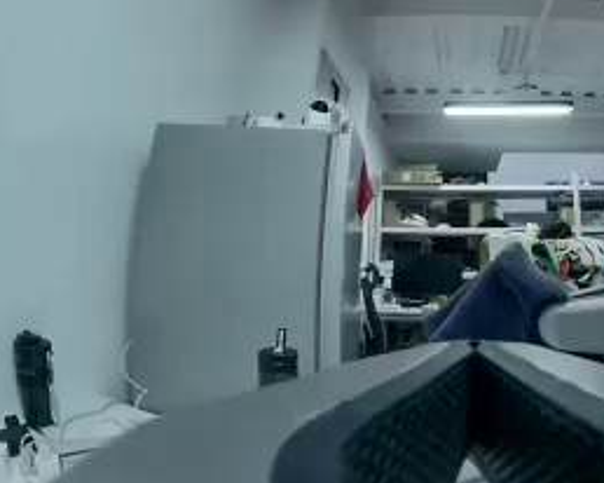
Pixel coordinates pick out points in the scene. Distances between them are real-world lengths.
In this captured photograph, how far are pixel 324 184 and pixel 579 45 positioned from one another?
271.3 cm

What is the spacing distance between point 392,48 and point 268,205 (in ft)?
8.213

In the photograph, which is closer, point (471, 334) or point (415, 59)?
point (471, 334)

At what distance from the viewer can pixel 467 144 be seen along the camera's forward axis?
3.491 m

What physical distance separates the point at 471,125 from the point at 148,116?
335.6 cm

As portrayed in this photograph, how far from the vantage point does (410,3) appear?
6.418ft

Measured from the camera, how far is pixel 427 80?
10.465 feet

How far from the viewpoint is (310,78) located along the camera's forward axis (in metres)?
1.588

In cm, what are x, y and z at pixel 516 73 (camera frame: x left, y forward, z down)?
(-188.3, 261.3, -156.5)

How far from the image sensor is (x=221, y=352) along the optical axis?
93.4 cm

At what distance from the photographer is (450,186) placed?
3.186 metres

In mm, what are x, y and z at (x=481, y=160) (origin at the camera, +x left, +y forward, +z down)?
(-2012, 3660, -919)

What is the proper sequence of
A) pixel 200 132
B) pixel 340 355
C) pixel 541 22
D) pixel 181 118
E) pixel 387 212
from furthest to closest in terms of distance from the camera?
pixel 387 212 → pixel 541 22 → pixel 181 118 → pixel 200 132 → pixel 340 355

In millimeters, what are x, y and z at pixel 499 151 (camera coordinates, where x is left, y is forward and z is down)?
(-2131, 3410, -984)

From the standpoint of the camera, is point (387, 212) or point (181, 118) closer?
point (181, 118)

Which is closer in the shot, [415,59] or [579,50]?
[579,50]

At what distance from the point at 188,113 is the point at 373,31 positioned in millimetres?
1812

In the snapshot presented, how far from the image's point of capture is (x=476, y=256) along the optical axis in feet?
10.862

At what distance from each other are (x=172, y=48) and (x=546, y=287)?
129.5cm

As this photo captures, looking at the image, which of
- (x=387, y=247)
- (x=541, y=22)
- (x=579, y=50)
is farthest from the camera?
(x=387, y=247)

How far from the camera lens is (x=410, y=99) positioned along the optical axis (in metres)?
3.515

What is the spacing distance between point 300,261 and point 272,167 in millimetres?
241

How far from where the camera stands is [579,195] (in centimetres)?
275.3
